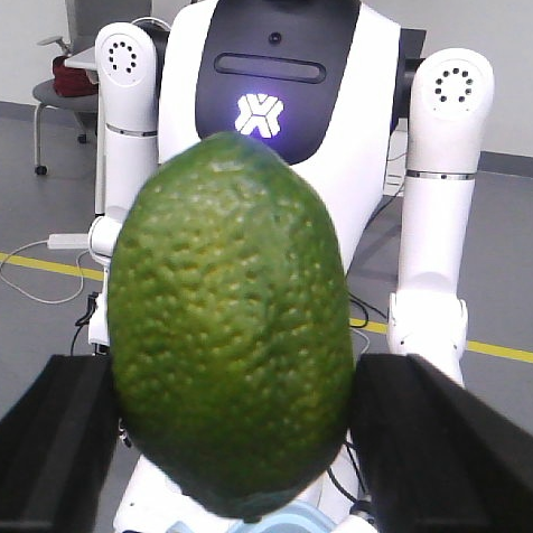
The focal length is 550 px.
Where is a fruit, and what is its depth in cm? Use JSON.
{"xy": [228, 309], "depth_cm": 10.3}
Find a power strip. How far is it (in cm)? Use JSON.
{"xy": [67, 241], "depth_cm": 248.6}
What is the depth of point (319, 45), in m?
0.66
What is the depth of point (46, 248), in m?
2.48
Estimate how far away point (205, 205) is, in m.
0.11
